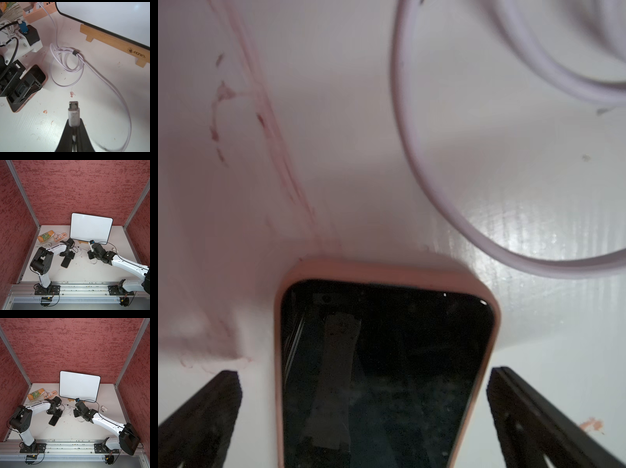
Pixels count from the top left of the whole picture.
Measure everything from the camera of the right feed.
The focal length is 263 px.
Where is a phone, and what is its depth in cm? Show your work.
Pixel: (383, 364)
Edges: (274, 362), (489, 362)
Size in the image = 489 − 274 = 215 px
Physical size ≈ 7.7 cm
Distance = focal length × physical size / size in the image = 263 × 7.7 / 215 = 9.4 cm
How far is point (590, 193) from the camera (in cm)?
8.4
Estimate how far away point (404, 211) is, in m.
0.09
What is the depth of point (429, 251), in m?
0.09
